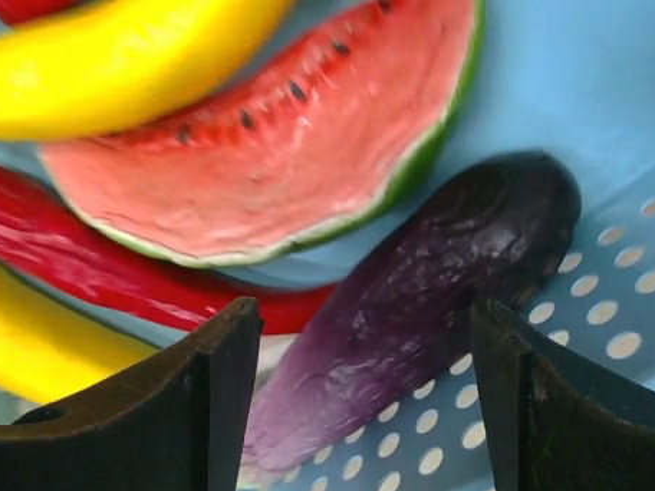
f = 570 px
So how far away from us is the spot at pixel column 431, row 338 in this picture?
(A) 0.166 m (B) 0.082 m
A
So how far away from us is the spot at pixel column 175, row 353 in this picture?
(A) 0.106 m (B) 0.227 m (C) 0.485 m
A
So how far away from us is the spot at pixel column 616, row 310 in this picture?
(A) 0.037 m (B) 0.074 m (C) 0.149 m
C
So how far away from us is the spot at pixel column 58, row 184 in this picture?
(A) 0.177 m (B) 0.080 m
A
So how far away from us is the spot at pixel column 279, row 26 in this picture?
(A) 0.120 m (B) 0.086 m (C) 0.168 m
C
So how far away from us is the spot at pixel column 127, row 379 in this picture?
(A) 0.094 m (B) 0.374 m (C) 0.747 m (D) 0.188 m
A
